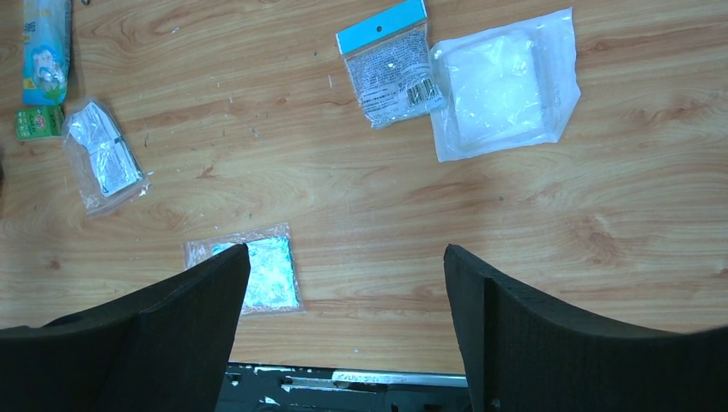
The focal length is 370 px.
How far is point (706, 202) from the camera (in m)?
0.257
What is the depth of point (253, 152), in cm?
36.0
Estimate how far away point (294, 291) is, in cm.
35.5
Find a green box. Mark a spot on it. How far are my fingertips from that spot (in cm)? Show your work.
Where the fingertips would meet: at (345, 252), depth ~ 14.9 cm
Green box: at (39, 120), depth ~ 41.4 cm
Ahead = object depth - fingertip depth = 41.4 - 14.9 = 26.5 cm
Right of the fingertips ~ -35.9 cm
Down from the fingertips ~ -11.4 cm
Total distance = sqrt(ahead**2 + right**2 + down**2) = sqrt(26.5**2 + (-35.9)**2 + (-11.4)**2) = 46.1 cm
